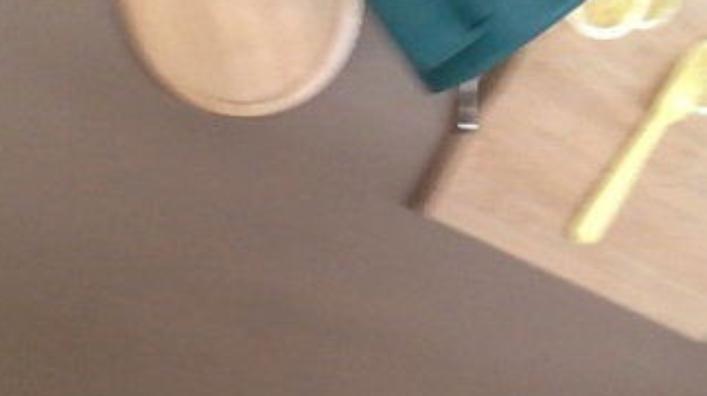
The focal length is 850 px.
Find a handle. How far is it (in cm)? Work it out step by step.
Position in the image: (611, 189)
Edge pixels: (578, 241), (667, 108)
Span in pixels = √((667 − 578)² + (241 − 108)²) = 160 px
Actual span ≈ 11.5 cm
Distance = focal length × actual span ÷ span in pixels = 850 × 11.5 ÷ 160 = 61.1 cm
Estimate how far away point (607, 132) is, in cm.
61.6
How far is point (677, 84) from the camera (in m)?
0.61
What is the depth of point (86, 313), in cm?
54.2
